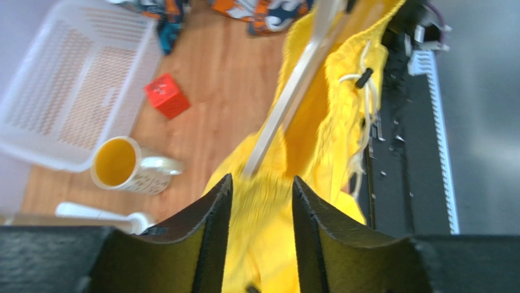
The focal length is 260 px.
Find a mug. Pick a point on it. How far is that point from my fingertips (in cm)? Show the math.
Where the fingertips would meet: at (262, 182), depth: about 14.9 cm
Mug: at (138, 170), depth: about 42.6 cm
Forward = object depth - fingertip depth = 42.6 - 14.9 = 27.7 cm
Right of the fingertips: about -20.3 cm
Down from the fingertips: about 1.5 cm
Straight-line distance = sqrt(forward^2 + right^2 + down^2) = sqrt(27.7^2 + (-20.3)^2 + 1.5^2) = 34.4 cm
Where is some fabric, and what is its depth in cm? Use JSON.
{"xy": [269, 15], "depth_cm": 55.9}
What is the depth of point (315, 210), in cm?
9.5
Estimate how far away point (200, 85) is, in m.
0.581
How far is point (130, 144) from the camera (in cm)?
44.4
